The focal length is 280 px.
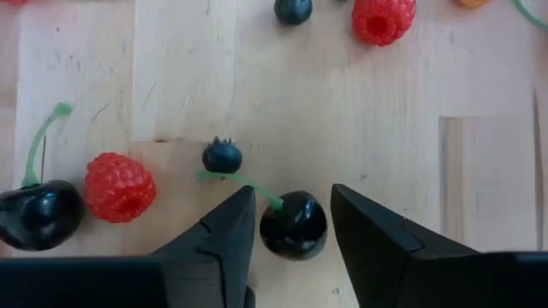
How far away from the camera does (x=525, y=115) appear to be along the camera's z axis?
0.122 m

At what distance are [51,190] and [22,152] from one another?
32 mm

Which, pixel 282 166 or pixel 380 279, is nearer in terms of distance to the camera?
pixel 380 279

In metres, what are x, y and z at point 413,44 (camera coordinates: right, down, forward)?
(0.061, -0.048, 0.121)

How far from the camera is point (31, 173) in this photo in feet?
0.364

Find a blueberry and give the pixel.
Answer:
(221,156)

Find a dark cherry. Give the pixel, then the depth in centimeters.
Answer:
(293, 224), 9.7 centimeters

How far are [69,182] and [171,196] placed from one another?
0.041 meters

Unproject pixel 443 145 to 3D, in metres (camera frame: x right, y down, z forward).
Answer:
(0.074, -0.003, 0.120)

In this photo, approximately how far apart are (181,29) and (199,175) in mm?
61

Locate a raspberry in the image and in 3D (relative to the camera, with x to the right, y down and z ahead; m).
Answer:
(121,187), at (-0.053, 0.012, 0.096)

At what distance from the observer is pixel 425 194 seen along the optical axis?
0.391 feet

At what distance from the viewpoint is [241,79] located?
116 millimetres

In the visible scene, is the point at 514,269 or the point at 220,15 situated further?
the point at 220,15

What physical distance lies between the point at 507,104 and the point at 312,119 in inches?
3.44

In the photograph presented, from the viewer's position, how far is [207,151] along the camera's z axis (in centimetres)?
11.2

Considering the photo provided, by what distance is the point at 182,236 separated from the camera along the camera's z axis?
67 mm

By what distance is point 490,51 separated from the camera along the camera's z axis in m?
0.122

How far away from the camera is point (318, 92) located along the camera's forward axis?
118 mm

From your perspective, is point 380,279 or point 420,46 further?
point 420,46
